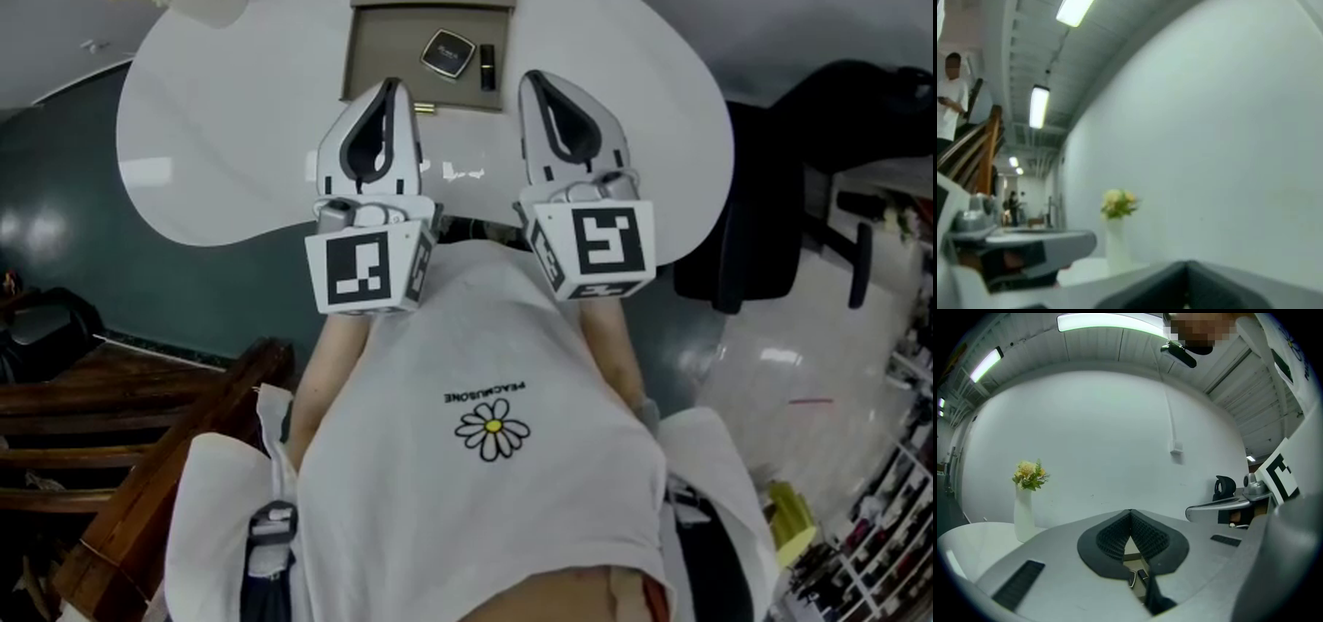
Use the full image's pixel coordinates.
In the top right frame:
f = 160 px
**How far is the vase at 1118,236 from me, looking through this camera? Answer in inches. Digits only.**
21.0

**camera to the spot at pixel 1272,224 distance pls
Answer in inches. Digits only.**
10.3

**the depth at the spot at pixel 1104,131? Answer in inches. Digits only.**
55.1

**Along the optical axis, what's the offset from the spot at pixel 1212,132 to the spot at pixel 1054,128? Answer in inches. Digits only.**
118.6

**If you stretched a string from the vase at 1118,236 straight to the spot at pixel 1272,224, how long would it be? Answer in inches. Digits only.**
20.3

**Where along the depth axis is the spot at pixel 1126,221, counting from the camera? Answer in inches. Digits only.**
34.8

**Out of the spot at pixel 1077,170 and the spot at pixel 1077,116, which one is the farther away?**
spot at pixel 1077,116

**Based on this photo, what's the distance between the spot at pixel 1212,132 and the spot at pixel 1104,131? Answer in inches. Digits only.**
40.9

